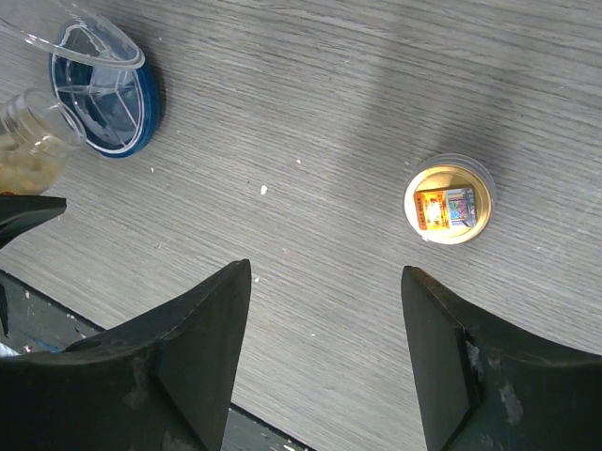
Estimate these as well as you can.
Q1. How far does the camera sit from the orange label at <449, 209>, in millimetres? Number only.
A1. 170

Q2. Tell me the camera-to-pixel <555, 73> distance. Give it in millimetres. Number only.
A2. 147

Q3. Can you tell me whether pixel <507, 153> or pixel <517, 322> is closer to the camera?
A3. pixel <507, 153>

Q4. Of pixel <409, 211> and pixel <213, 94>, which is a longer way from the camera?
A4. pixel <213, 94>

